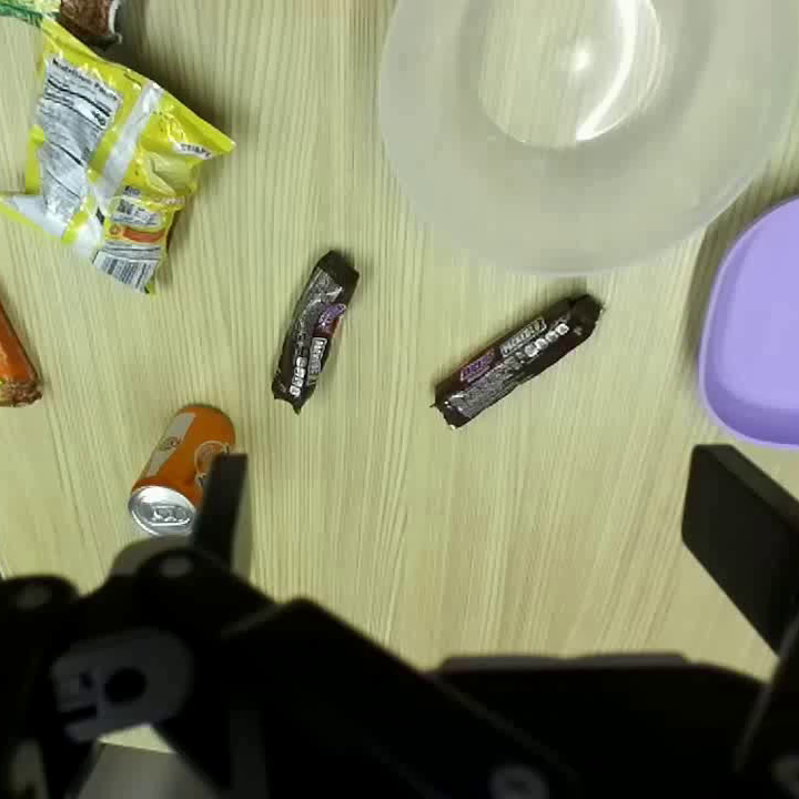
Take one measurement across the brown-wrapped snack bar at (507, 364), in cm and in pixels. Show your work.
Physical size ~ 13.3 cm
Edge pixels: (440, 410), (598, 303)
Size in pixels = sqrt((598 - 440)**2 + (410 - 303)**2) = 191 px
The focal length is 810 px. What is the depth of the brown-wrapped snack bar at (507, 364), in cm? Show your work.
Distance = focal length * physical size / size in pixels = 810 * 13.3 / 191 = 56.4 cm
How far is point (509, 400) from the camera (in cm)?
60.8
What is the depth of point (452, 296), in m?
0.572
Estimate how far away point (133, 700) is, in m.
0.105
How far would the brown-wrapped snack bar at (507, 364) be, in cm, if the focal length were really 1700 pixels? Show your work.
Distance = focal length * physical size / size in pixels = 1700 * 13.3 / 191 = 118.4 cm
